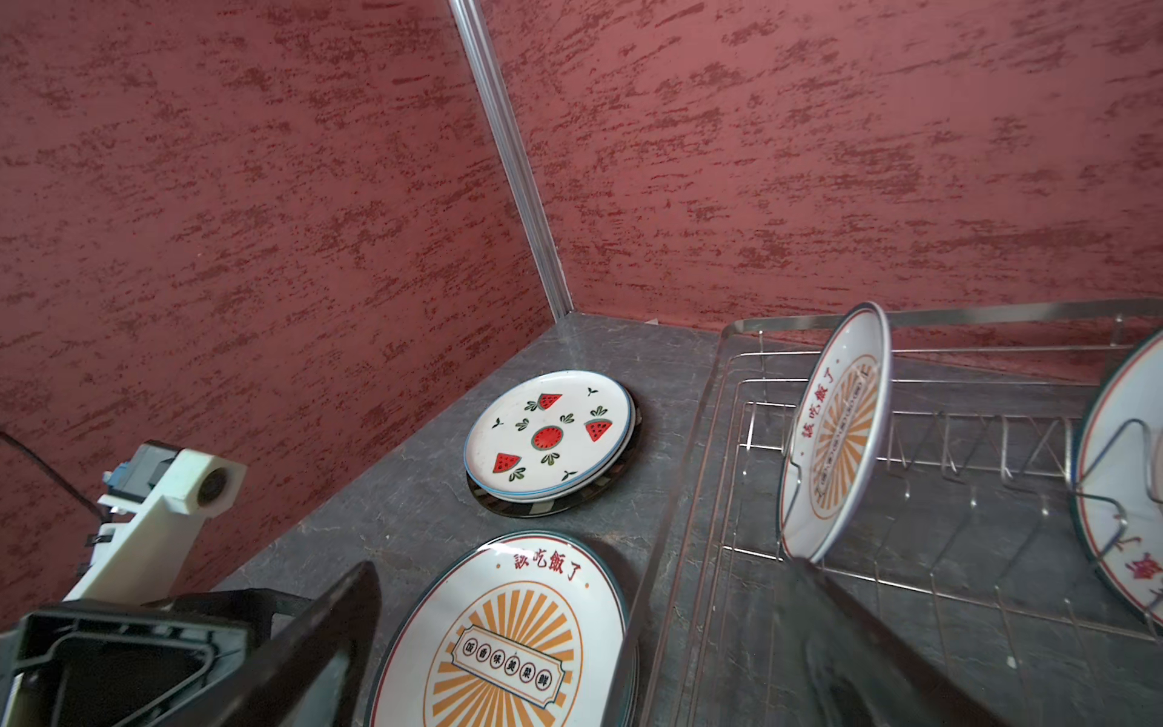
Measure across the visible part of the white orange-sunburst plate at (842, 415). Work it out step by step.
Real size ≈ 16.5 cm
Edges: (796, 556), (879, 306)
Size in pixels = sqrt((879 - 796)^2 + (556 - 306)^2) = 263 px
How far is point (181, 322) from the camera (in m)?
0.486
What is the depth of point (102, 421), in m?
0.452
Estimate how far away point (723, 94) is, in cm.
47.5
